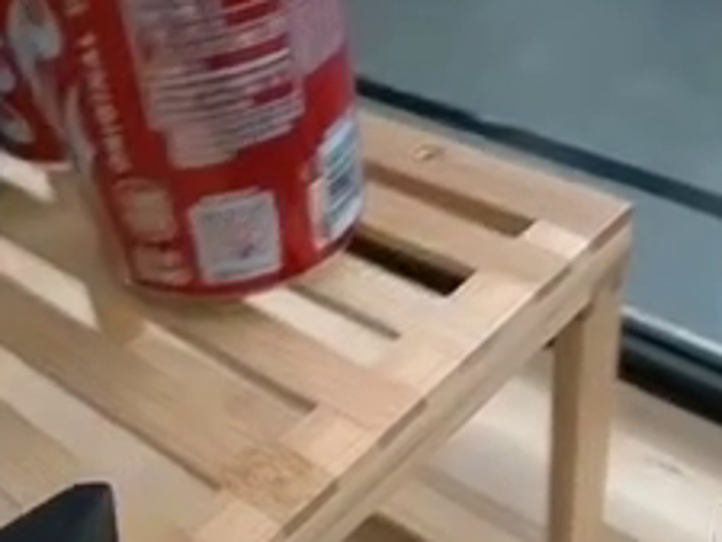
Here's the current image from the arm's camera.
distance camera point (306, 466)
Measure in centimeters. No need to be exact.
around 20 centimeters
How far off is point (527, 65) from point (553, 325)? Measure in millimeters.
around 2301 millimeters
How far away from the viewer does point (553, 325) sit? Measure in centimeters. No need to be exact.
around 25 centimeters
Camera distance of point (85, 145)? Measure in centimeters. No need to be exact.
around 21 centimeters
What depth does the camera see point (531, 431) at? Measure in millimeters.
around 421 millimeters
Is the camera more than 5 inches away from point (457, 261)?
yep
